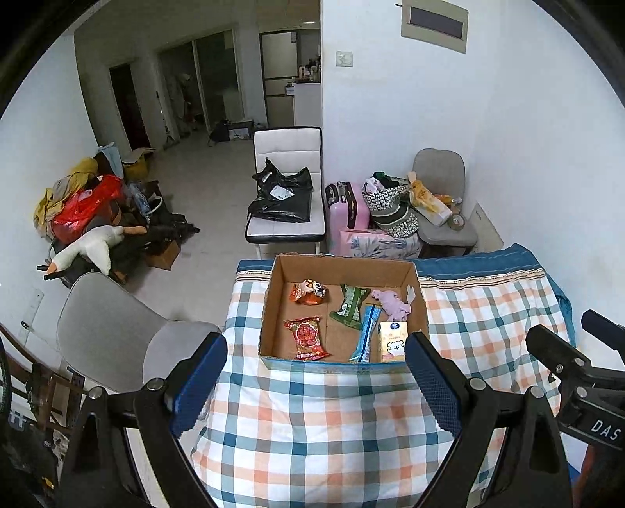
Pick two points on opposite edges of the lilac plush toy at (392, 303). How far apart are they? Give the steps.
Physical size ≈ 9.2 cm
Opposite edges: (383, 290), (405, 321)
Size in the image = √((405 - 383)² + (321 - 290)²) = 38 px
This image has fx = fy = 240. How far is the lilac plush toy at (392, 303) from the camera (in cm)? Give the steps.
Depth = focal length × physical size / size in the image = 240 × 9.2 / 38 = 58.1 cm
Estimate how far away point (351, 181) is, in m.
1.452
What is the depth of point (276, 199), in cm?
128.4
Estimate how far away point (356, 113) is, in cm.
111.0
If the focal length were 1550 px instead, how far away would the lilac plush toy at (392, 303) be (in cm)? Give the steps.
Depth = focal length × physical size / size in the image = 1550 × 9.2 / 38 = 375.3 cm
